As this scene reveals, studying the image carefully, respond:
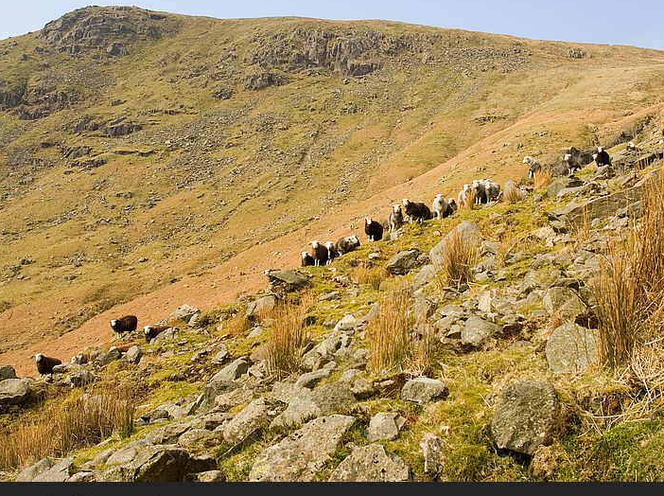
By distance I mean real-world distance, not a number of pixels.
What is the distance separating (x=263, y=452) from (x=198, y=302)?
19.2 meters

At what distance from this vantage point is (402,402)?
4315mm

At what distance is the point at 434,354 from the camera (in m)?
5.07

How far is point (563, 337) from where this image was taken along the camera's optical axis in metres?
4.23

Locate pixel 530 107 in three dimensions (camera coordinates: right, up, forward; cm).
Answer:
(2491, 1765, 5789)

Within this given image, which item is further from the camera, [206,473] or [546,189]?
[546,189]

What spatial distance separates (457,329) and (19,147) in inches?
3714

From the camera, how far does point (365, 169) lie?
52.8 m

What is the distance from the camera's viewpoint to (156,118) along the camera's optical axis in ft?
268

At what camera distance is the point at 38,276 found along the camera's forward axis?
43.3m

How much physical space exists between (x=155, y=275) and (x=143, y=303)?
28.1 ft

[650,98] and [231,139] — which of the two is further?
[231,139]

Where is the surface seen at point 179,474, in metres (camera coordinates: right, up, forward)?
(-1.22, -1.82, 3.98)

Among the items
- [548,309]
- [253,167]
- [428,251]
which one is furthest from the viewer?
[253,167]

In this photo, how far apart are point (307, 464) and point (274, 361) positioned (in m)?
3.02

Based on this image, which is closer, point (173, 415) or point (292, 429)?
point (292, 429)

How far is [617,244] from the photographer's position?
169 inches

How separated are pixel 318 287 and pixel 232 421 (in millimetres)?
7474

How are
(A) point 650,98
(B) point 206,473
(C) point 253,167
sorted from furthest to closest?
(C) point 253,167 > (A) point 650,98 > (B) point 206,473

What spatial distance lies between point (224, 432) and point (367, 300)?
4.93 m

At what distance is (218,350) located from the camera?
10.1 metres

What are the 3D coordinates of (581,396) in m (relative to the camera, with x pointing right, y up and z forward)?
(1.89, -1.12, 3.52)

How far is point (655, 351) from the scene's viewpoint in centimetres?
358
